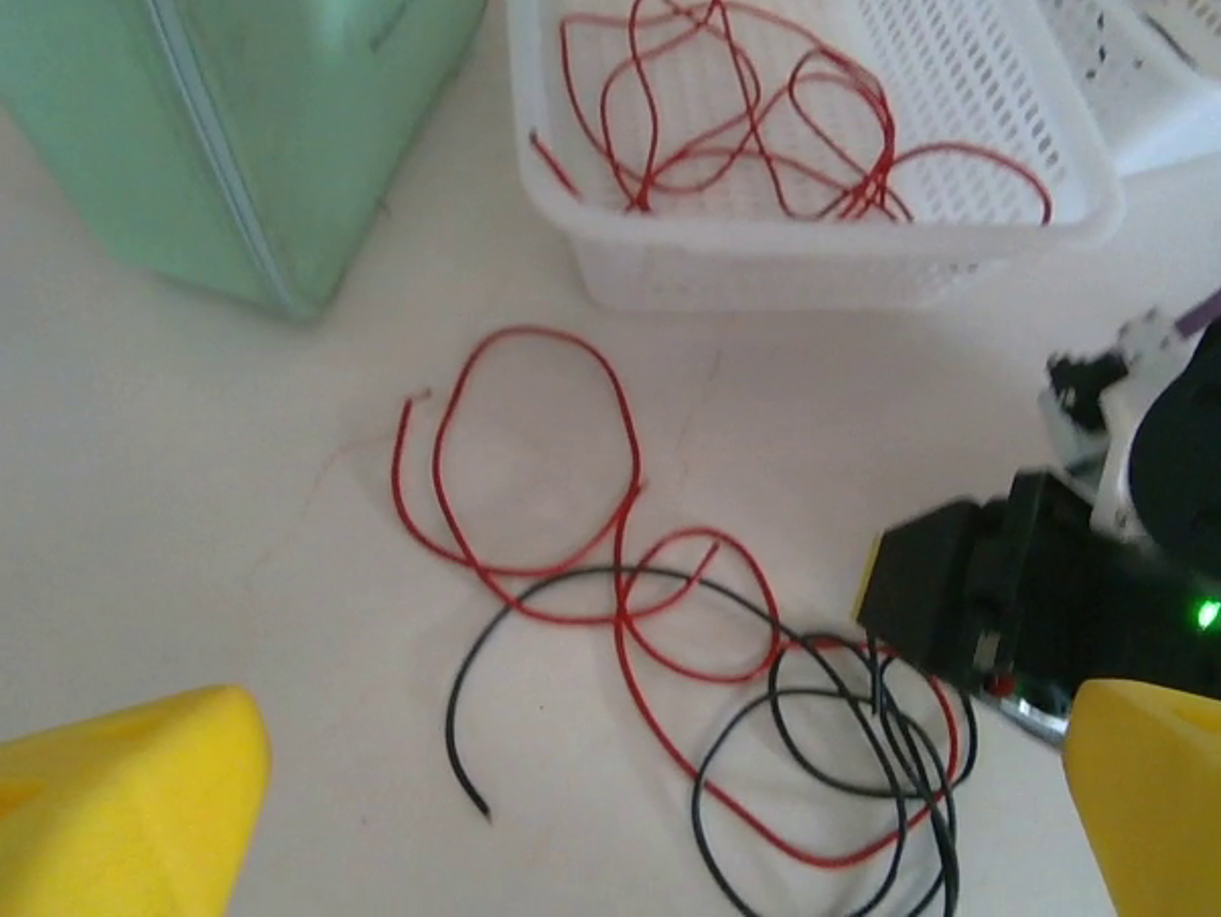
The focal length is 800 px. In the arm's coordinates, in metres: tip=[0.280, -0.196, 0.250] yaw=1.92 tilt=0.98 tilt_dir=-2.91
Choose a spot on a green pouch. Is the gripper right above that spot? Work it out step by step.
Green pouch: at (224, 100)
Spot straight below the gripper: (554, 832)
Gap right in the image: about -0.122 m
Gap up in the image: about 0.196 m
Image right, in the arm's axes = (cos(yaw), sin(yaw)) = (cos(1.92), sin(1.92)) = (-0.342, 0.940)
Image up, in the arm's axes = (-sin(yaw), cos(yaw)) = (-0.940, -0.342)
Move = gap right * image right + gap up * image up = -0.122 * (-0.342, 0.940) + 0.196 * (-0.940, -0.342) = (-0.143, -0.182) m
New position = tip + move = (0.280, -0.196) + (-0.143, -0.182) = (0.137, -0.378) m
Distance to move = sqrt((-0.143)^2 + (-0.182)^2) = 0.231 m
Lined up (within 0.02 m)? 0.231 >= 0.02, so no
